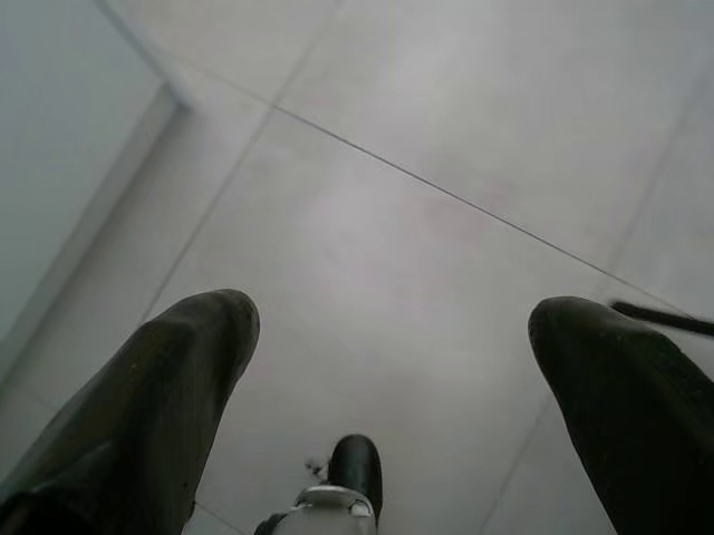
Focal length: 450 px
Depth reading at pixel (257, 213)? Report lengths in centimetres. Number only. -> 65.2
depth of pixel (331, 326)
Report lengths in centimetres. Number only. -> 62.6
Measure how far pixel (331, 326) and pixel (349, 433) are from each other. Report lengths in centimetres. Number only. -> 14.5
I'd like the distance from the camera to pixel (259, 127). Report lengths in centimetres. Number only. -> 66.6
